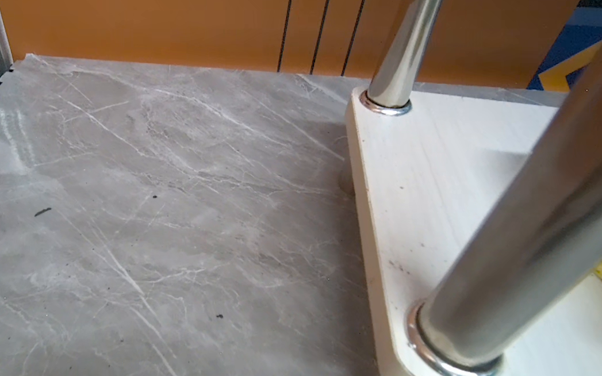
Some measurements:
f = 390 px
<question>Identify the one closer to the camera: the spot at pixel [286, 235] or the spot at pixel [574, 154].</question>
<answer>the spot at pixel [574, 154]</answer>
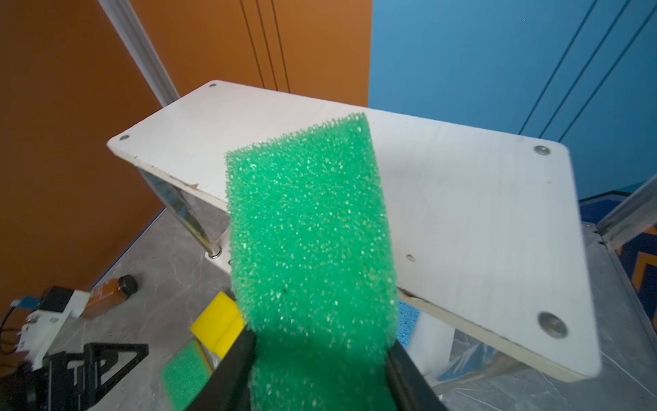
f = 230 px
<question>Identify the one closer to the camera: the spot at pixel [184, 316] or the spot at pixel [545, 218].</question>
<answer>the spot at pixel [545, 218]</answer>
